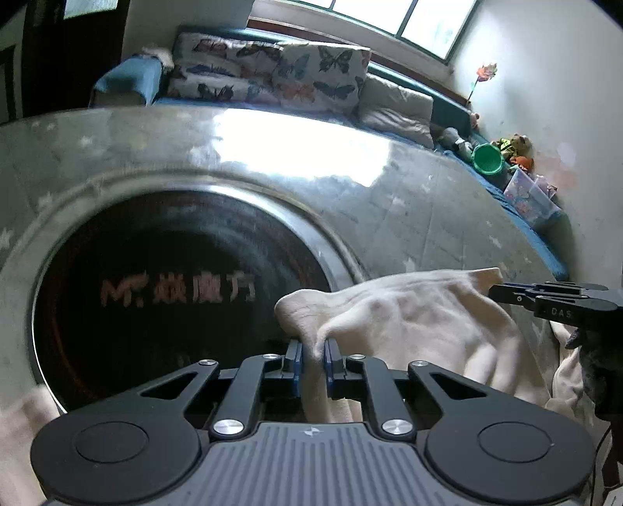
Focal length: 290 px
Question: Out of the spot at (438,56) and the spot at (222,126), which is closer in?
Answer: spot at (222,126)

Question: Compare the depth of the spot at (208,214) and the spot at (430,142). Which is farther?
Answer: spot at (430,142)

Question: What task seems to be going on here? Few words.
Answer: handling cloth on a table

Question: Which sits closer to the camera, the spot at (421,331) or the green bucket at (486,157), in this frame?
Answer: spot at (421,331)

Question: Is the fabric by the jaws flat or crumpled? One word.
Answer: crumpled

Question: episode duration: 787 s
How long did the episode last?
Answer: The episode lasted 787 s.

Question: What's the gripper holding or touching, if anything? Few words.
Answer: cream-coloured cloth

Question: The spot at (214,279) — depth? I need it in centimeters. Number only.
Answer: 21

